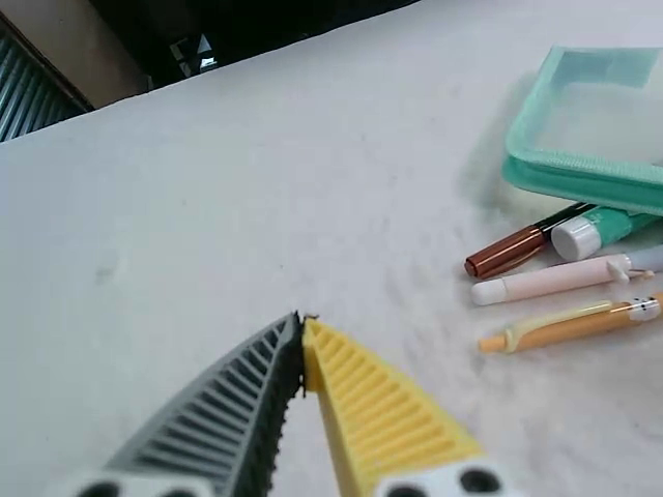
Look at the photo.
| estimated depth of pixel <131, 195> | 0.357 meters |
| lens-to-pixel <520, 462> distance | 0.179 meters |
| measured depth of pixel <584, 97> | 0.305 meters |
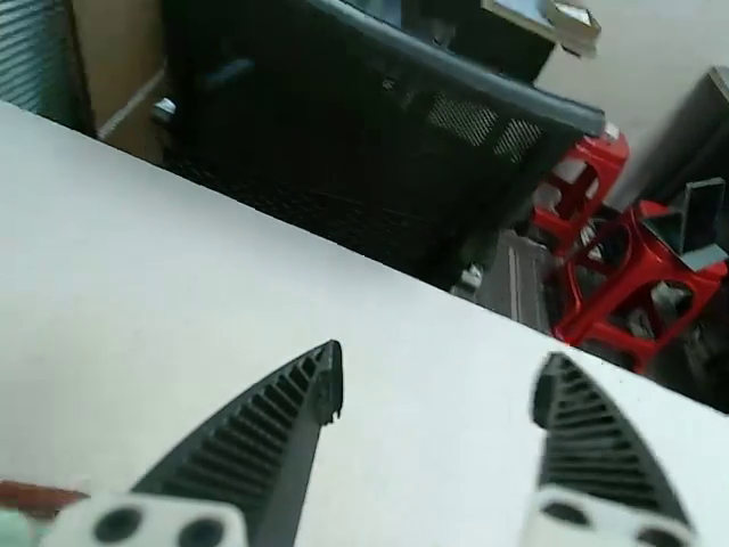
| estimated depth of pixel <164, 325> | 0.378 meters |
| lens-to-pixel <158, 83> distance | 1.277 meters |
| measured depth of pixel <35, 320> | 0.346 meters |
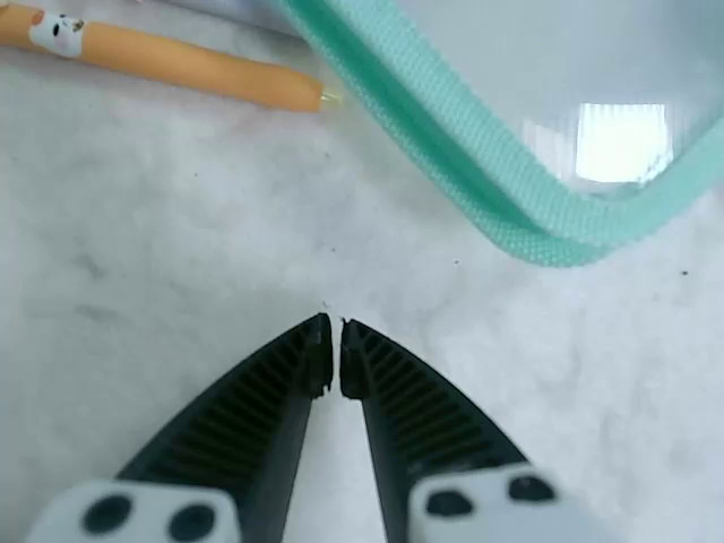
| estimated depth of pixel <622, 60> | 0.173 meters |
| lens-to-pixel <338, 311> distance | 0.161 meters |
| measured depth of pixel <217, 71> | 0.155 meters |
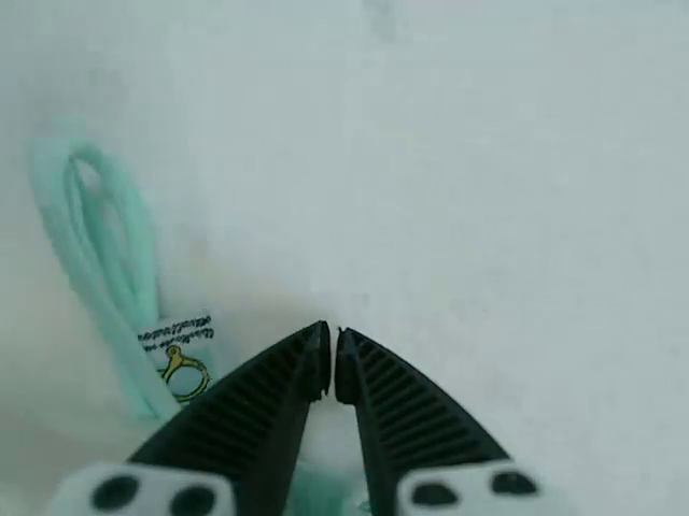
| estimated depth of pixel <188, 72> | 0.148 meters |
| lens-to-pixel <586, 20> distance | 0.143 meters |
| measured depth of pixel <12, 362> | 0.154 meters |
